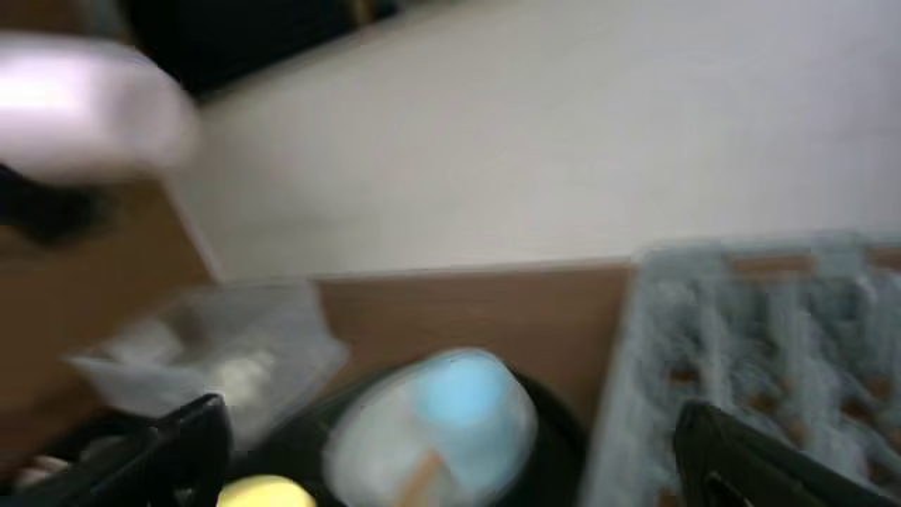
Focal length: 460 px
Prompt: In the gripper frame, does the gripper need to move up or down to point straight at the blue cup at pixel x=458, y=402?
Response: down

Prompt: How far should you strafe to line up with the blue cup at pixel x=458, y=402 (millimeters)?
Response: 7mm to the right

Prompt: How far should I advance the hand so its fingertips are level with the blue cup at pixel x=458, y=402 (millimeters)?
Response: 193mm

